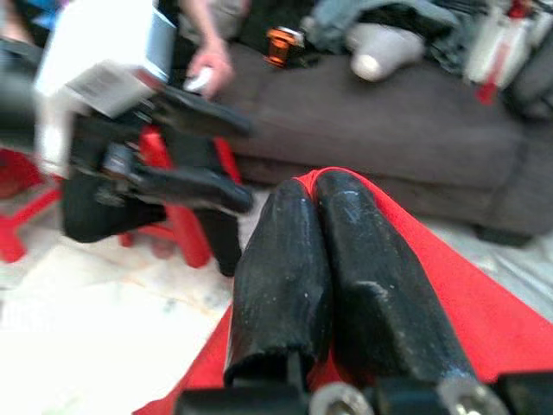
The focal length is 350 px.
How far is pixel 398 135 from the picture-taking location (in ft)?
2.81

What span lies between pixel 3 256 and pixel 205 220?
78.0 centimetres

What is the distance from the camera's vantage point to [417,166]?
88.5cm

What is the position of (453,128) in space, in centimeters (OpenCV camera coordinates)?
(42.1, -18.2, 82.3)

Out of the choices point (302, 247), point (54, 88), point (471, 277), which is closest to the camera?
point (302, 247)

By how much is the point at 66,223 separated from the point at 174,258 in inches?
14.74

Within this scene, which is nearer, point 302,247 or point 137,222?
point 302,247

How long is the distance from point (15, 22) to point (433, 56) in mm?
990

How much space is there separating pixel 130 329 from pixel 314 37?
97.0 cm

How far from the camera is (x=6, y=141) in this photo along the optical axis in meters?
0.17

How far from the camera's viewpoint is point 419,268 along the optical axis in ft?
0.20

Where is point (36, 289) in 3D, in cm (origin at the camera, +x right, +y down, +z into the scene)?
(-68.4, 24.0, 99.1)

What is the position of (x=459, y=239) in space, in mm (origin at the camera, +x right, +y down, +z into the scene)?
(542, 101, 1027)

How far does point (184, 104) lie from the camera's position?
19.5 cm

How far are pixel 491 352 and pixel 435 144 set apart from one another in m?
0.85

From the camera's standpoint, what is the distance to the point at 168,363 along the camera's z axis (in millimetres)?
825

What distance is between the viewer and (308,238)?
0.06m

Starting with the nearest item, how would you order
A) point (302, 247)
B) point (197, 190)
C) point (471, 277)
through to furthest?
point (302, 247)
point (471, 277)
point (197, 190)

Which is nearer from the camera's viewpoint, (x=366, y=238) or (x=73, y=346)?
(x=366, y=238)

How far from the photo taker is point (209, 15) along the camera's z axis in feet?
2.61

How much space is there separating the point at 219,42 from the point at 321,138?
34.5 centimetres

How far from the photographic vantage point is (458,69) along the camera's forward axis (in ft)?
2.98

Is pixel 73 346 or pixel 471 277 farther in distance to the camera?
pixel 73 346
